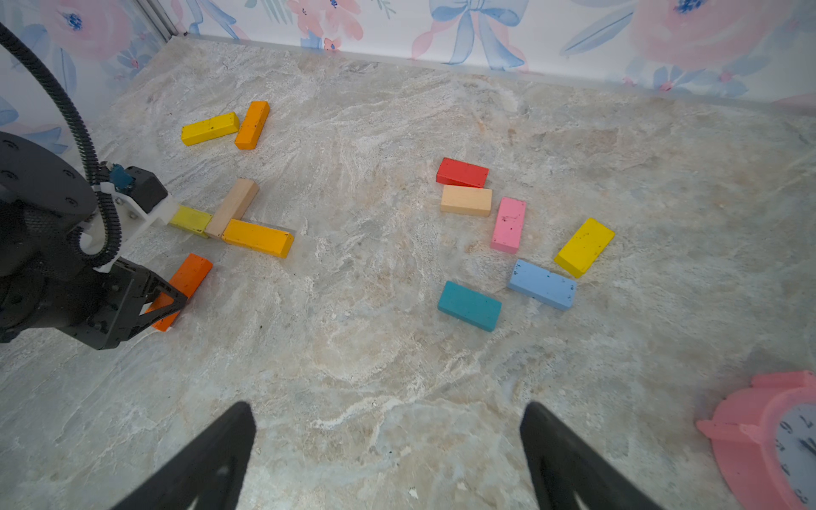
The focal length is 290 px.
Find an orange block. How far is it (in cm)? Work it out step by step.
Location: (253, 126)
Edges: (243, 150), (262, 101)
Size in pixels = √((262 − 243)² + (150 − 101)²) = 53 px
True size ≈ 8.8 cm
Distance = focal length × true size ÷ size in pixels = 290 × 8.8 ÷ 53 = 48.2 cm
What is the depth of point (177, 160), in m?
0.462
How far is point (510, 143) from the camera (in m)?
0.398
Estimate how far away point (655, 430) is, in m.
0.251
